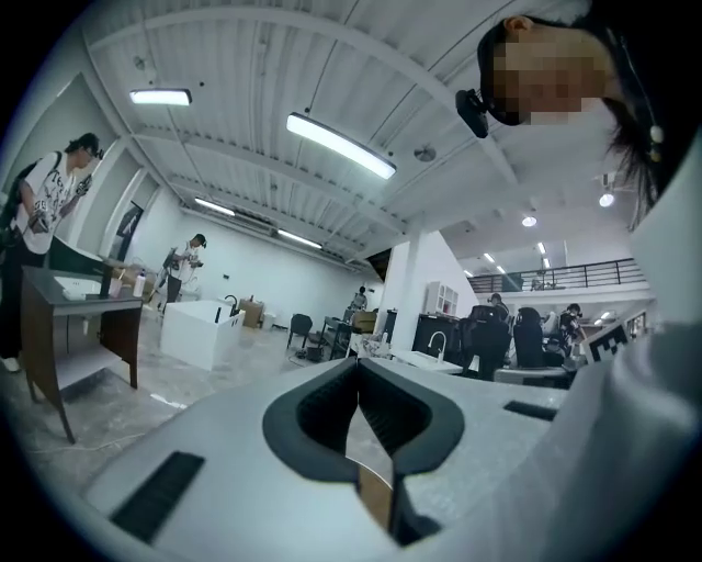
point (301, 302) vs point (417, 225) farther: point (301, 302)
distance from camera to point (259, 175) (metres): 2.29
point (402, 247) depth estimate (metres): 3.25
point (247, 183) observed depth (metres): 2.56
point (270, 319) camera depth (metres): 4.02
